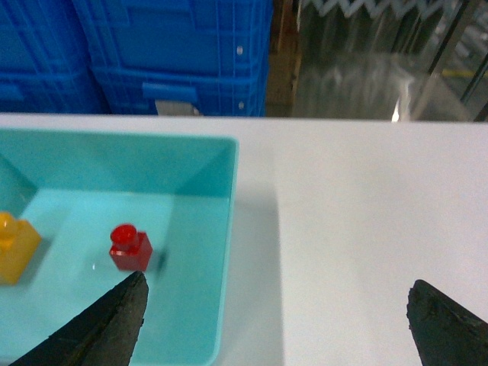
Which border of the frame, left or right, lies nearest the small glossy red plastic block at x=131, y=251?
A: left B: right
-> A
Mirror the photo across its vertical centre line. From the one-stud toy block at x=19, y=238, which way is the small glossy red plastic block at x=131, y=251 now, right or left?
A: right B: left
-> B
